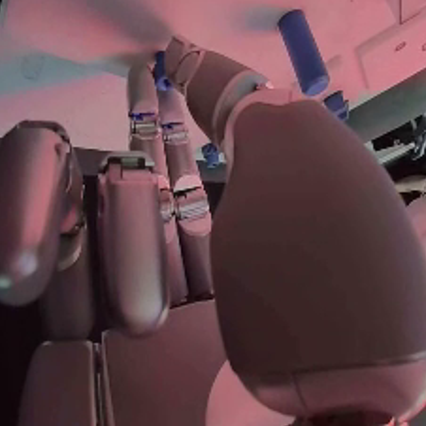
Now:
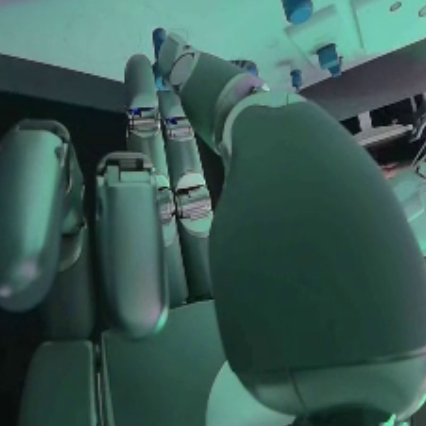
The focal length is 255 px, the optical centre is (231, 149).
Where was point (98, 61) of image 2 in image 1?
[101, 136]
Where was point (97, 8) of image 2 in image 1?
[98, 89]
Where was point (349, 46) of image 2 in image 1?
[355, 89]
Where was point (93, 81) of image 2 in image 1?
[97, 155]
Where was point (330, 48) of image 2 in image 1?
[337, 95]
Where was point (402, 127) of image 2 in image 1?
[404, 146]
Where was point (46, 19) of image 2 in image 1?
[45, 104]
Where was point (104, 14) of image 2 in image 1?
[106, 94]
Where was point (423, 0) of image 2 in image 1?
out of view
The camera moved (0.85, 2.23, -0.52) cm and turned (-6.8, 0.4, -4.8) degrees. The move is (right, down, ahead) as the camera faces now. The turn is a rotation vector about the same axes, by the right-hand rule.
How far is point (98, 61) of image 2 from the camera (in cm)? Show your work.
Same point in image 1: (101, 136)
Lens distortion: too large to triangulate
Depth by eye: about 21.5 cm
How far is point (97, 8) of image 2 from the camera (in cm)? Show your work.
Same point in image 1: (98, 89)
Lens distortion: too large to triangulate
Depth by eye: about 15.5 cm
